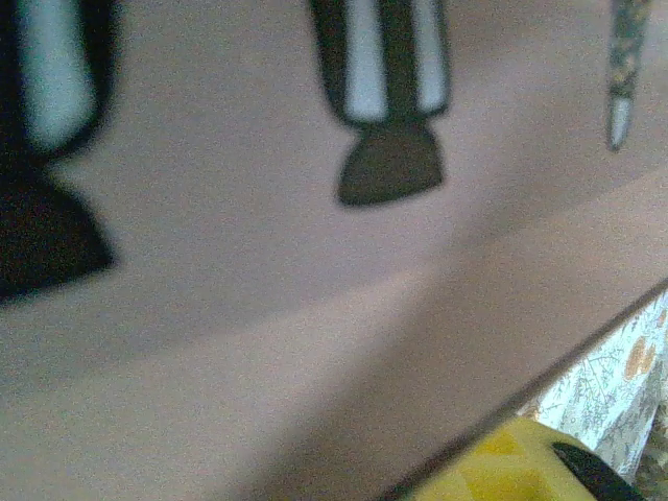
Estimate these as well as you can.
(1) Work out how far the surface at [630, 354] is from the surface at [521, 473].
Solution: Around 14.1 inches.
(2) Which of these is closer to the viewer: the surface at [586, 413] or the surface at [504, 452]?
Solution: The nearer one is the surface at [504, 452].
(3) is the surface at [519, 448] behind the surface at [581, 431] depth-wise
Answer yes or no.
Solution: No
